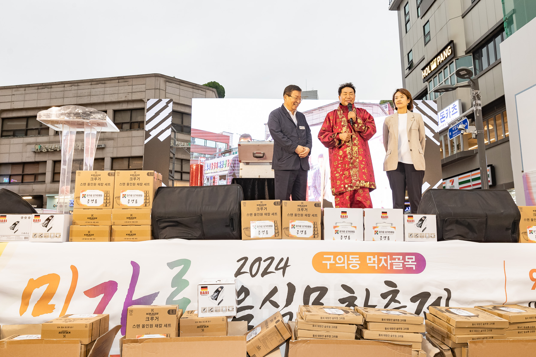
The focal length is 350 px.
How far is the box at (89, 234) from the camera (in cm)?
215.0
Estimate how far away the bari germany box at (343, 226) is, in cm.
210.9
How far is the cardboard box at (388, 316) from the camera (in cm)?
163.3
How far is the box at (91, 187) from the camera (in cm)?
219.9
